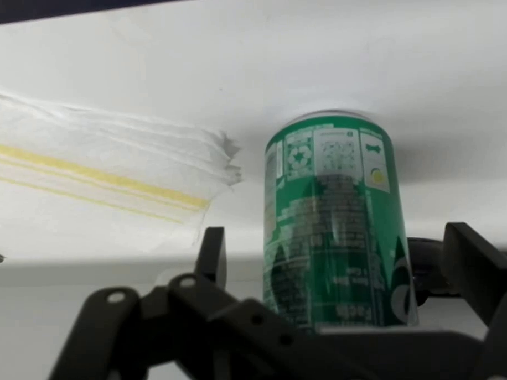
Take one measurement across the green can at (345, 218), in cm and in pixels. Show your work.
Actual span ~ 5.5 cm
Endpoints: (263, 223), (402, 216)
Span in pixels = sqrt((402 - 263)**2 + (223 - 216)**2) = 139 px
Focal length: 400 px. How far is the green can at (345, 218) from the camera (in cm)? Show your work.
Distance = focal length * actual span / span in pixels = 400 * 5.5 / 139 = 15.8 cm
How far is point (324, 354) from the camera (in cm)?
7.8
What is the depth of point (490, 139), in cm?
18.2
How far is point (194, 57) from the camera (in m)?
0.142
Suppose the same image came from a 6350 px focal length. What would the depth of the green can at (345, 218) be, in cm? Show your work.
Distance = focal length * actual span / span in pixels = 6350 * 5.5 / 139 = 251.3 cm
